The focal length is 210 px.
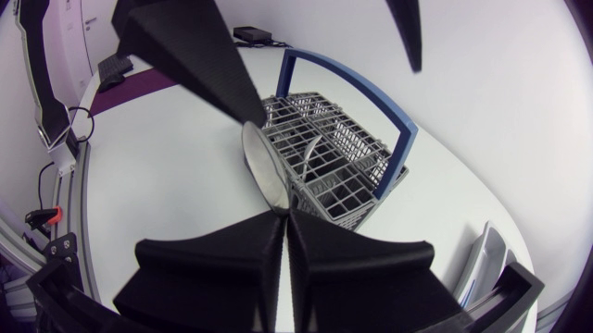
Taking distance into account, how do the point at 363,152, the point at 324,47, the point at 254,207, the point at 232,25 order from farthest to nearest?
the point at 232,25 → the point at 324,47 → the point at 254,207 → the point at 363,152

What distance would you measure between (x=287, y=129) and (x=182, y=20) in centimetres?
22.5

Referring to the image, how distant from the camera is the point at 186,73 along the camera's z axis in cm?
7.0

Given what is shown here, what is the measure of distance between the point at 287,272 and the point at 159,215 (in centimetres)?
21.5

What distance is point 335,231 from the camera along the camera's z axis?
6.4 cm

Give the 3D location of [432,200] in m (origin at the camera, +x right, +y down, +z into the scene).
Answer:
(0.312, 0.096, 0.372)

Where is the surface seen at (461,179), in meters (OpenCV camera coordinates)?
(0.476, 0.066, 0.430)

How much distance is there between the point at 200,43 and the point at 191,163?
33.5 centimetres

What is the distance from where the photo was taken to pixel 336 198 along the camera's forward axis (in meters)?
0.207

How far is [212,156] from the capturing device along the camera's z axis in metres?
0.388

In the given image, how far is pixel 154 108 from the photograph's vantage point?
48.2 centimetres

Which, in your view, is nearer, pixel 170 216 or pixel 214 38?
pixel 214 38

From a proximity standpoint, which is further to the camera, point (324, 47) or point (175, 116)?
point (324, 47)

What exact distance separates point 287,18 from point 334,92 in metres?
0.561

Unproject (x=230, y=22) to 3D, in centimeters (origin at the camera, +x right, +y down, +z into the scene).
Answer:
(-44.7, -103.2, 134.9)

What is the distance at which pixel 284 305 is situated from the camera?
0.723 ft

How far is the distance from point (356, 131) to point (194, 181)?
11.12 inches

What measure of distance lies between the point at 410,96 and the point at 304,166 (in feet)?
1.860

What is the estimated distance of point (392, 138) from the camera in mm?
510

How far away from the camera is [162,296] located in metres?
0.030

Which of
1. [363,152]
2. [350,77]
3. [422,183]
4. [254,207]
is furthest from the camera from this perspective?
[422,183]

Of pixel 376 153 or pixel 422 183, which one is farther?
pixel 422 183

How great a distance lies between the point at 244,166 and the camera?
38.1cm
